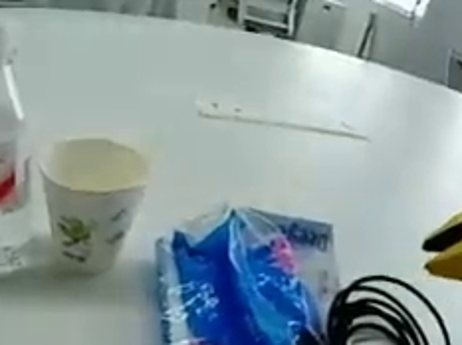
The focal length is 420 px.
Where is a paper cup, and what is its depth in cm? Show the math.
Location: (96, 177)
Opposite edges: (95, 139), (95, 270)
Size in pixels = 270 - 139 = 131 px
True size ~ 9.4 cm
Depth = focal length * true size / size in pixels = 420 * 9.4 / 131 = 30.1 cm
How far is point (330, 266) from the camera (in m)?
0.34
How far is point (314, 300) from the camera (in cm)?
31.3
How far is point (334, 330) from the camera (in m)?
0.27
